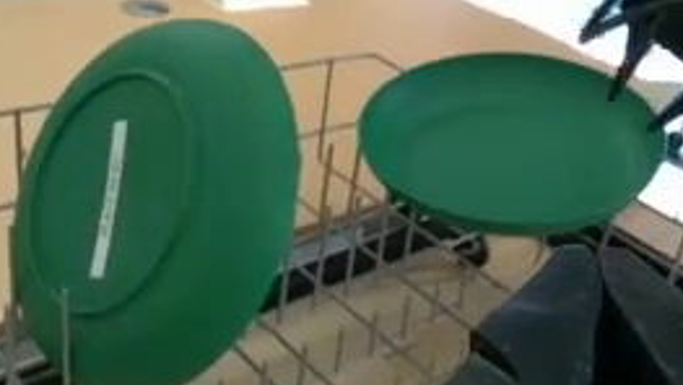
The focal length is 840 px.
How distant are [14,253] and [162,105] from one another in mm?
159

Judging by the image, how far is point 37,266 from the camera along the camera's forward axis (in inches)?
23.94

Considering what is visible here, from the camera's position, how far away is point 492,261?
835 mm

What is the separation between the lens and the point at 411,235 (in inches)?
32.92

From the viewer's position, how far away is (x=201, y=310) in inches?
20.71

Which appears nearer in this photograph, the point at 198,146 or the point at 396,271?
the point at 198,146

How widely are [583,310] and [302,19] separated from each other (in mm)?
1357

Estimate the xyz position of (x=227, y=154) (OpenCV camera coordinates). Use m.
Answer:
(-0.066, -0.024, 0.530)

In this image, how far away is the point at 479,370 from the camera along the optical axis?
71mm

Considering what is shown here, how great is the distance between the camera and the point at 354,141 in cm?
101.8

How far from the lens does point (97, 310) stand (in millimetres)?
560

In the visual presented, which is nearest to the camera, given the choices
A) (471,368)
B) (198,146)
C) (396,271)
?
(471,368)

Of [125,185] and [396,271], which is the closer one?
[125,185]

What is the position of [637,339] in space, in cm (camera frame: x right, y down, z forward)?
(2.7, 1.4, 7.6)

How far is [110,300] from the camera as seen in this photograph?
556 mm

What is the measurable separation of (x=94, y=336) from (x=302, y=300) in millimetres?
223

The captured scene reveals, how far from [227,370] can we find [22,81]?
1.805 ft

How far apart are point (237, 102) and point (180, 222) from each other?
0.08 metres

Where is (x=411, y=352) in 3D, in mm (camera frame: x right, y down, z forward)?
(60, 131, 701)

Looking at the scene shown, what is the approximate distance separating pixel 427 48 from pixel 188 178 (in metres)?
0.89

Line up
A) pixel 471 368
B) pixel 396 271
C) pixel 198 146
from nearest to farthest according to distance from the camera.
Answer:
pixel 471 368
pixel 198 146
pixel 396 271

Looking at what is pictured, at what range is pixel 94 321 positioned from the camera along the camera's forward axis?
1.845ft
